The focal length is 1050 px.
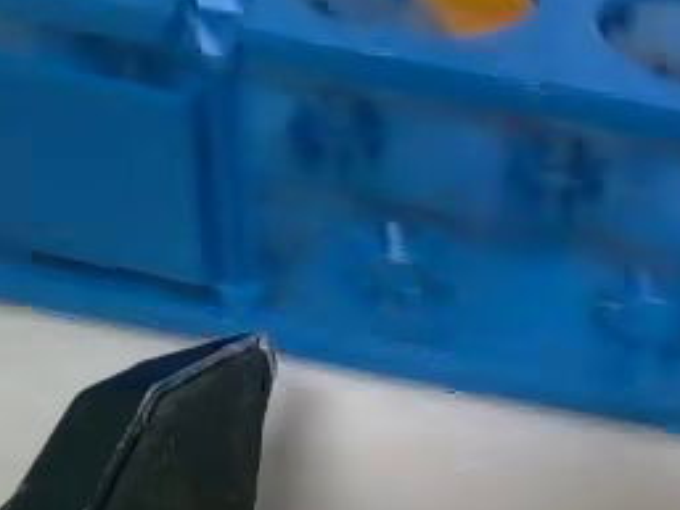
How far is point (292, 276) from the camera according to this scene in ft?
0.46

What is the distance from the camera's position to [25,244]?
14.3 cm

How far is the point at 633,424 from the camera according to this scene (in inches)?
5.14

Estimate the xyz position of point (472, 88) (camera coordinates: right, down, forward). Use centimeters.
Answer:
(1.4, -1.8, 11.2)

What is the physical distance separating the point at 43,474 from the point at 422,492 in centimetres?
5.7

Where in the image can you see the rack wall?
(488, 215)

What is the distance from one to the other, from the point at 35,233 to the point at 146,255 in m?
0.01

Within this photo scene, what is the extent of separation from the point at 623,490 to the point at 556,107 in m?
0.05

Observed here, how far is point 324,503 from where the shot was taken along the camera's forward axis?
0.12 meters

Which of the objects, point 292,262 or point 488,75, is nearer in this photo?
point 488,75

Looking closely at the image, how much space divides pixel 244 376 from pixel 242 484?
0.033ft

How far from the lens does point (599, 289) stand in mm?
137

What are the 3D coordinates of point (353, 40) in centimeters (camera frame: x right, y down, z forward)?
(0.2, -2.3, 11.5)

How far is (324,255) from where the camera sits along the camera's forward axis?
0.14 m

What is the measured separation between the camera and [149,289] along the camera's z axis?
0.464ft

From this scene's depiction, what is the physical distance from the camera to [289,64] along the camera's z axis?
11.7cm
